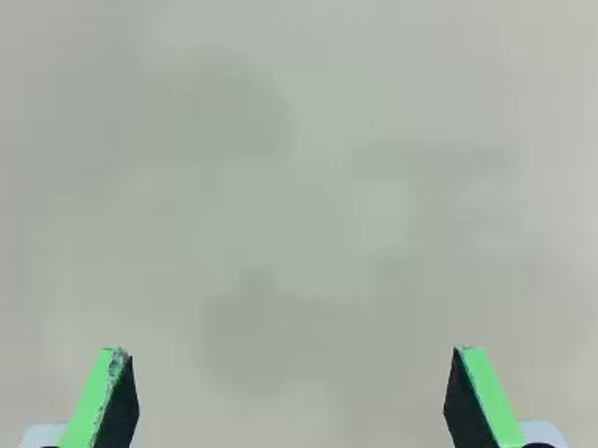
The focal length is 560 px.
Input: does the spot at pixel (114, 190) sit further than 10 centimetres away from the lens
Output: yep
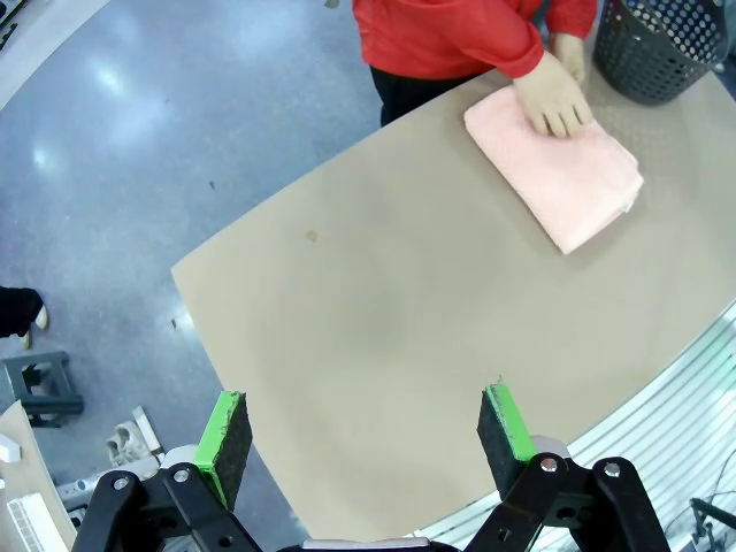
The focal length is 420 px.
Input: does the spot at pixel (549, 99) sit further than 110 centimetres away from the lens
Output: nope
